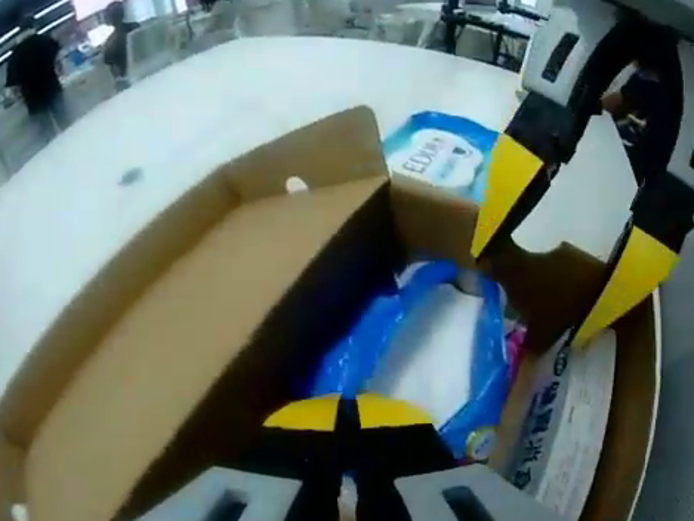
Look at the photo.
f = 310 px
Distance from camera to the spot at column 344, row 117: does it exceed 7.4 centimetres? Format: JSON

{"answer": true}

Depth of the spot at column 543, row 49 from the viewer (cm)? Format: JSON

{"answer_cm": 8.3}

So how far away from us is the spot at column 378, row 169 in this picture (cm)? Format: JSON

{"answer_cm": 15.5}

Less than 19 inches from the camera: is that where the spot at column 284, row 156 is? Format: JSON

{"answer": true}

